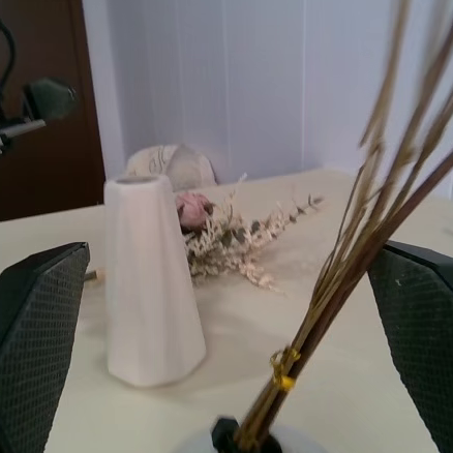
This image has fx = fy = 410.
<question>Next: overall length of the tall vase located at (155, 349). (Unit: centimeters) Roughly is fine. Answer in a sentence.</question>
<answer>In the real world, the longest dimension of the tall vase located at (155, 349) is about 15 centimeters.</answer>
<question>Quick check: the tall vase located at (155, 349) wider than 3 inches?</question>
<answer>no</answer>
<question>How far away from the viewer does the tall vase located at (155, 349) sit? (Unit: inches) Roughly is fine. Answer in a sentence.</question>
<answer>Along the camera's viewing axis, the tall vase located at (155, 349) is 11 inches out.</answer>
